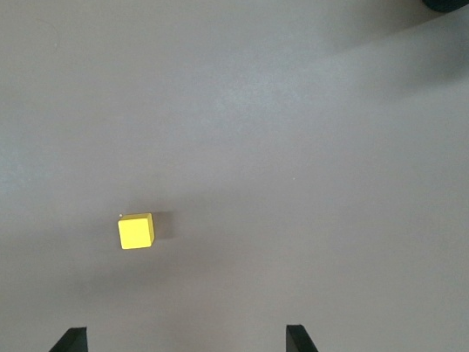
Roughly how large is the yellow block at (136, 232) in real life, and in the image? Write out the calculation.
True size ≈ 5.7 cm
Edge pixels: (134, 214), (138, 248)
Size in pixels = √((138 − 134)² + (248 − 214)²) = 34 px
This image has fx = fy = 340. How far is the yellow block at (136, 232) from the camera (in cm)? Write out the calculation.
Distance from the camera = focal length × true size / size in pixels = 340 × 5.7 / 34 = 57.0 cm
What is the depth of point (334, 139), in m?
0.566
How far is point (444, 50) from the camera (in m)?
0.535
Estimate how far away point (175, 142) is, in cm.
57.2
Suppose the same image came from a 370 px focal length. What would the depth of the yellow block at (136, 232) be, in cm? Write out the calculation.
Distance from the camera = focal length × true size / size in pixels = 370 × 5.7 / 34 = 62.0 cm
